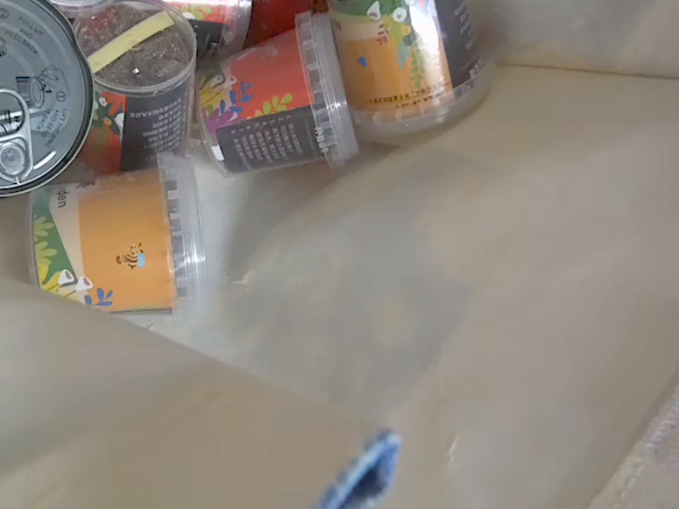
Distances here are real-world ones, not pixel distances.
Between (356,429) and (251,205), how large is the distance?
240 mm

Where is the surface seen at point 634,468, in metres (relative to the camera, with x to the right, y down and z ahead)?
(0.077, 0.055, 0.188)

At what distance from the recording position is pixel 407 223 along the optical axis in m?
0.279

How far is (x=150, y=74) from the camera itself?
24.5cm

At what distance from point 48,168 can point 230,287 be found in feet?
0.385

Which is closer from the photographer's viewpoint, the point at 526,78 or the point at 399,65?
the point at 399,65

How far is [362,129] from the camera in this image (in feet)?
0.960

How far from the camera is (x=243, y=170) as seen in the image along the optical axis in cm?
30.0

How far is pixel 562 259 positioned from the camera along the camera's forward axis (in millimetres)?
244

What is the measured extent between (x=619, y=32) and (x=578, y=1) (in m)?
0.020

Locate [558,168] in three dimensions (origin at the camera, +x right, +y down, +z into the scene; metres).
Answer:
(0.082, -0.033, 0.262)

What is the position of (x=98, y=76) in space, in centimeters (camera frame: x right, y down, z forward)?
(-10.1, -7.0, 22.8)

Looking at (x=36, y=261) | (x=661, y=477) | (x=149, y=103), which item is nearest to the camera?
(x=661, y=477)

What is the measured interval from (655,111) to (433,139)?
82mm

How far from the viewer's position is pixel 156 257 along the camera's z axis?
23.2 cm

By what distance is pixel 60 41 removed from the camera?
0.199m

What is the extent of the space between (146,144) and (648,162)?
0.197 meters

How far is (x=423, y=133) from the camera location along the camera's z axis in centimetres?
29.4

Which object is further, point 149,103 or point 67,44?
point 149,103

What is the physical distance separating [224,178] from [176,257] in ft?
0.239

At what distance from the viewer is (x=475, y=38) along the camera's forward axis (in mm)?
293

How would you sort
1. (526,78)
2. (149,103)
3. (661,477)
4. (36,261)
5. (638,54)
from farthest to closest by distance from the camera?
(526,78)
(638,54)
(149,103)
(36,261)
(661,477)

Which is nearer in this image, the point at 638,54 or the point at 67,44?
the point at 67,44
